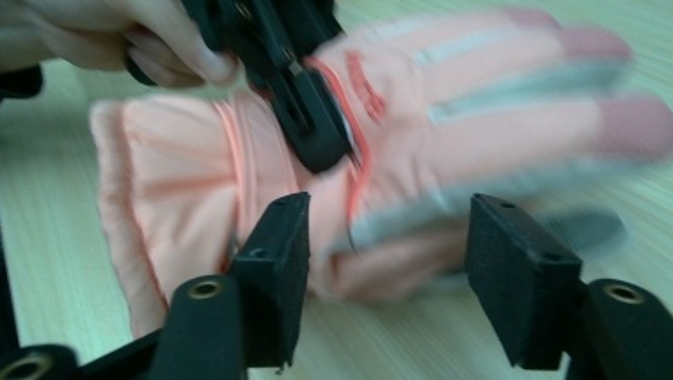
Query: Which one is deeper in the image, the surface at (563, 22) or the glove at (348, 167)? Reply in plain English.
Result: I think the surface at (563, 22).
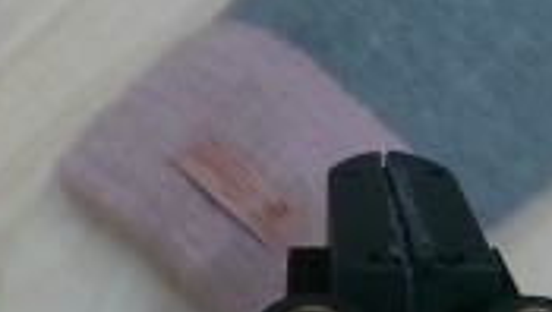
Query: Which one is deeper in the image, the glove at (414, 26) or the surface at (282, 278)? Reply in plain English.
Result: I think the glove at (414, 26).
